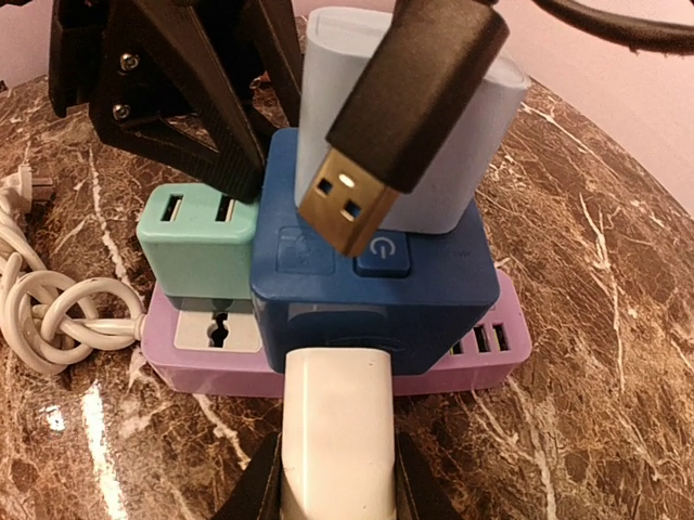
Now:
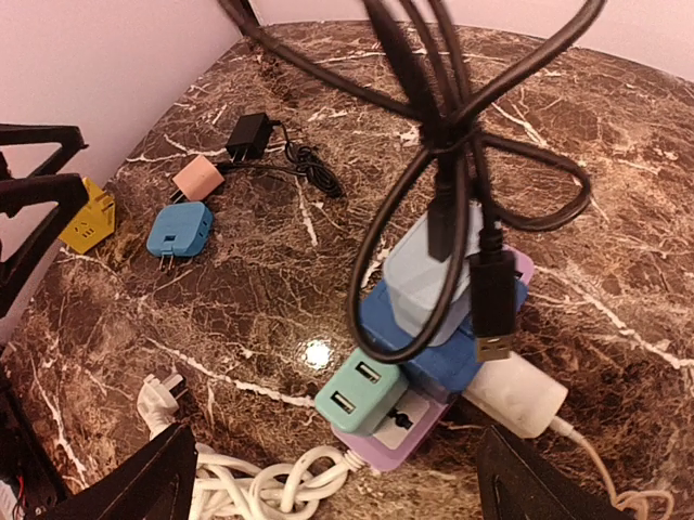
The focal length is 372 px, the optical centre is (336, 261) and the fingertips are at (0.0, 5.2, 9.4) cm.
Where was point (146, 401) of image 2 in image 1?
[7, 180]
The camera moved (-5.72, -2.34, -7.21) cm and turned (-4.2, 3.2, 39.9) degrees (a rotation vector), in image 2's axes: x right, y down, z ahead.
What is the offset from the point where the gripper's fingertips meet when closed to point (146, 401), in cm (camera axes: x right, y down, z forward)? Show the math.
Match in image 1: (7, 180)
Lens distortion: too large to triangulate
Estimated depth ≈ 23.8 cm
Right of the camera ≈ -14.1 cm
Down from the camera ≈ 10.4 cm
Offset = (right, down, depth) - fingertips = (-14.1, 10.4, 23.8) - (0.0, 5.2, 9.4) = (-14.1, 5.2, 14.4) cm
Is that point where the fingertips would close? no
